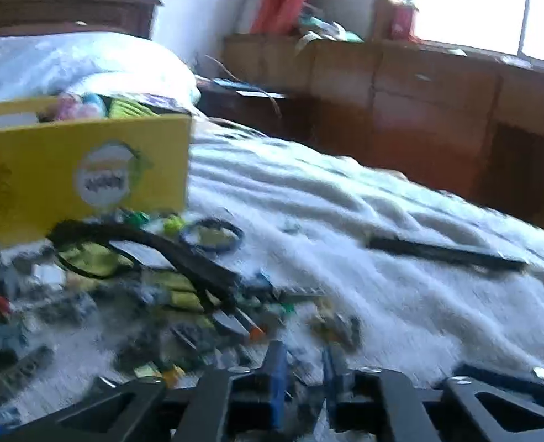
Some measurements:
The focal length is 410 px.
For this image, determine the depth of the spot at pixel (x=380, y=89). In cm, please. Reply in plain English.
The camera sees the spot at pixel (x=380, y=89) at a depth of 154.1 cm.
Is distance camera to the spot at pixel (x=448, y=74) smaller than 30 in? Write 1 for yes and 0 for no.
0
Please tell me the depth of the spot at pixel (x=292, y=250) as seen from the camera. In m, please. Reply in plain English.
In camera coordinates, the spot at pixel (x=292, y=250) has a depth of 0.319 m.
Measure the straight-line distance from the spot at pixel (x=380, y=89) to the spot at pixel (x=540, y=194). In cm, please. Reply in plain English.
Taking depth into account, the spot at pixel (x=380, y=89) and the spot at pixel (x=540, y=194) are 74.2 cm apart.
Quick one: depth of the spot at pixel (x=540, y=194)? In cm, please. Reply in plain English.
The spot at pixel (x=540, y=194) sits 126.9 cm from the camera.
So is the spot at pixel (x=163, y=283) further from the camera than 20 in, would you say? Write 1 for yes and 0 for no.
0
